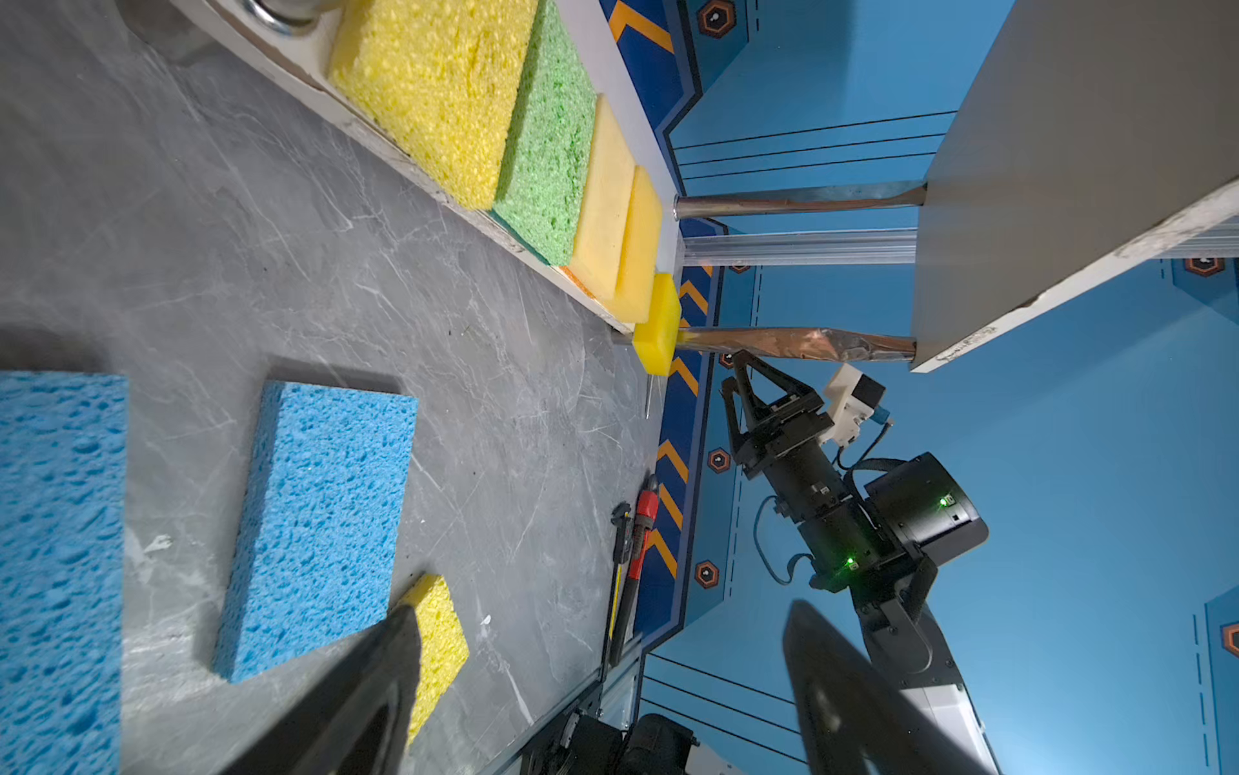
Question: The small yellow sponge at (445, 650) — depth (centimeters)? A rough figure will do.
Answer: The camera is 30 cm from the small yellow sponge at (445, 650).

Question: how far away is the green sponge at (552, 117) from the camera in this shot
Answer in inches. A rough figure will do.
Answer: 10 in, roughly.

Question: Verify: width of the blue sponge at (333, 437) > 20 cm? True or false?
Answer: False.

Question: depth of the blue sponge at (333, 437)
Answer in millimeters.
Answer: Somewhere near 212 mm.

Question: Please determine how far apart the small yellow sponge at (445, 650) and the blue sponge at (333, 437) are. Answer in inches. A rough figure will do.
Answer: Estimated: 7 in.

